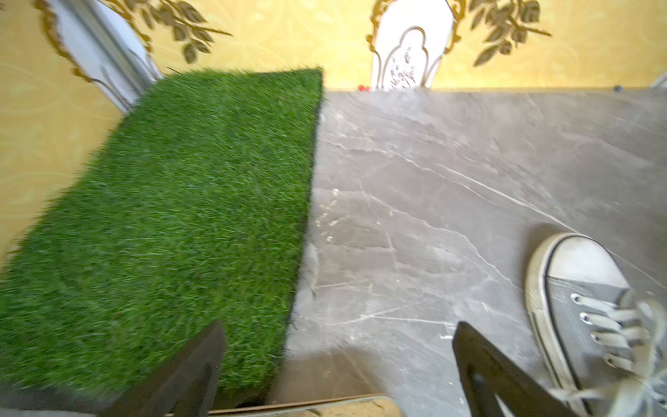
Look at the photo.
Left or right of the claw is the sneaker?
right
